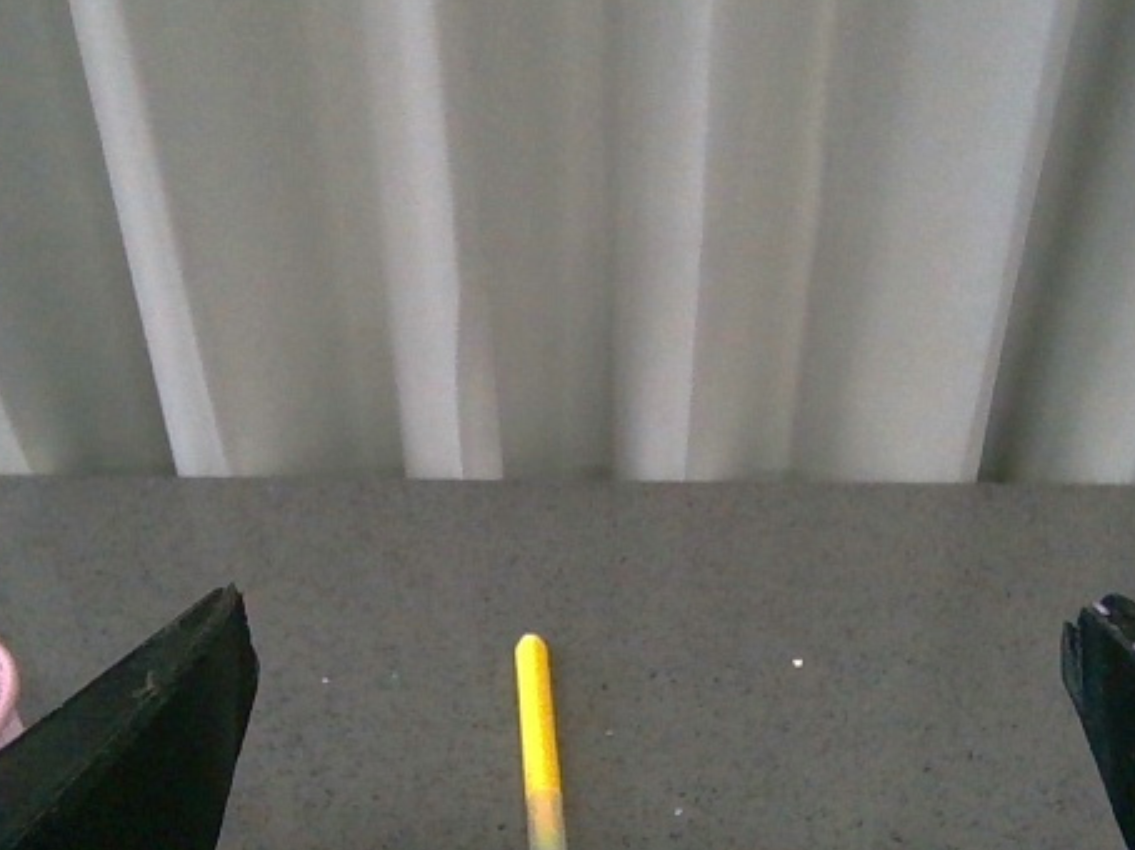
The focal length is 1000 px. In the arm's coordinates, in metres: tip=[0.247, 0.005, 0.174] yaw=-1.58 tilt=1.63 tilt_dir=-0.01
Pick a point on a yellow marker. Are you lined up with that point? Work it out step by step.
Yellow marker: at (541, 758)
Where the gripper would land, going straight down: below the image
Gap right in the image ≈ -0.027 m
Gap up in the image ≈ 0.235 m
Image right, in the arm's axes = (cos(yaw), sin(yaw)) = (cos(-1.58), sin(-1.58)) = (-0.009, -1.000)
Image up, in the arm's axes = (-sin(yaw), cos(yaw)) = (1.000, -0.009)
Move = gap right * image right + gap up * image up = -0.027 * (-0.009, -1.000) + 0.235 * (1.000, -0.009) = (0.235, 0.025) m
Goal = tip + move = (0.247, 0.005) + (0.235, 0.025) = (0.482, 0.030) m
Length of the move = sqrt(0.235^2 + 0.025^2) = 0.236 m
Lined up (within 0.02 m)? 0.236 >= 0.02, so no
